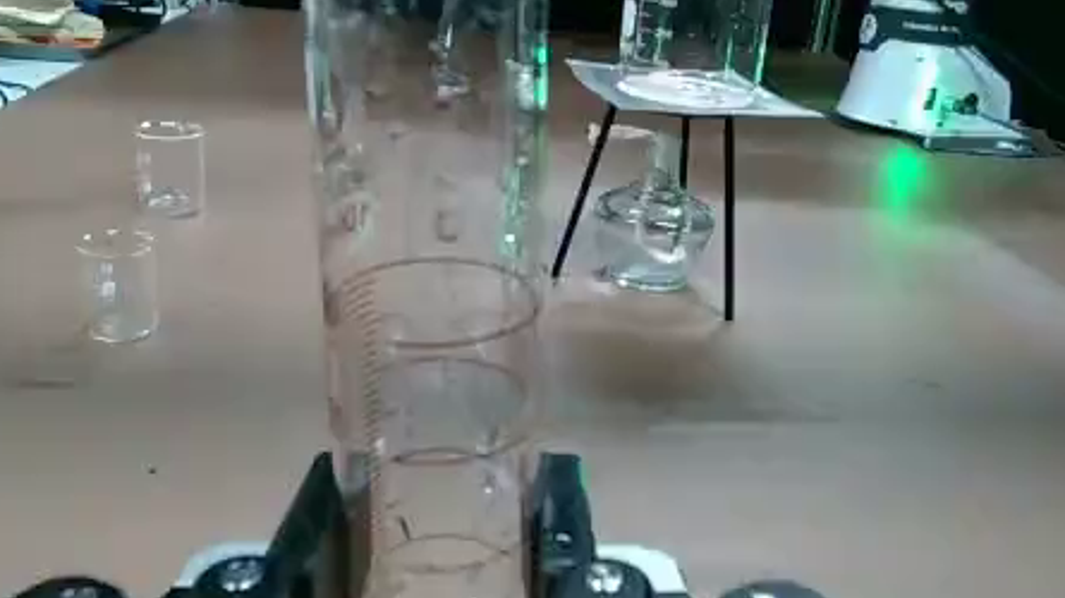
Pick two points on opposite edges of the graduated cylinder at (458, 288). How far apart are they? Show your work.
True size ≈ 2.9 cm
Edge pixels: (322, 297), (544, 284)
Apparent size = √((544 - 322)² + (297 - 284)²) = 222 px
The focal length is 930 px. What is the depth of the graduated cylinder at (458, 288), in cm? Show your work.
Distance from the camera = focal length × true size / apparent size = 930 × 2.9 / 222 = 12.1 cm
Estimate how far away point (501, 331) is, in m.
0.12
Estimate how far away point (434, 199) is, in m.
0.12
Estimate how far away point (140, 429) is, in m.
0.40
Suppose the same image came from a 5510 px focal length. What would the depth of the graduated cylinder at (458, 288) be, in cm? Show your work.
Distance from the camera = focal length × true size / apparent size = 5510 × 2.9 / 222 = 72.0 cm
